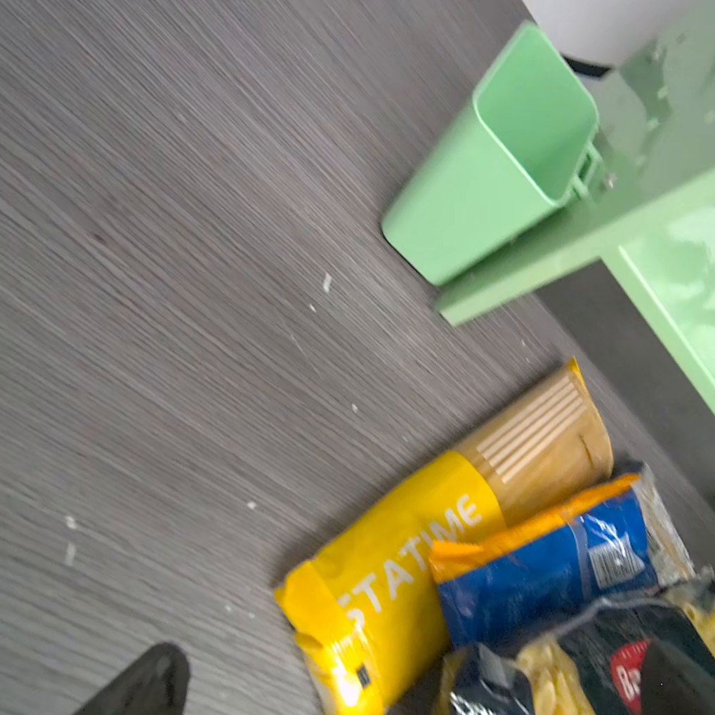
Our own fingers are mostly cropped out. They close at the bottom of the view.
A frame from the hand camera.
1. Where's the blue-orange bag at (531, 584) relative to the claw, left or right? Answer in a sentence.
From the hand's current position, the blue-orange bag at (531, 584) is to the right.
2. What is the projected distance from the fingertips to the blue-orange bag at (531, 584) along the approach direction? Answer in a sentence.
The approach depth from the fingertips to the blue-orange bag at (531, 584) is about 12.4 centimeters.
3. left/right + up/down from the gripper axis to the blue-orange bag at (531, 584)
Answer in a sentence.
To line the gripper up with the blue-orange bag at (531, 584) in its own frame, it should move 7.0 centimeters to the right and 10.7 centimeters down.
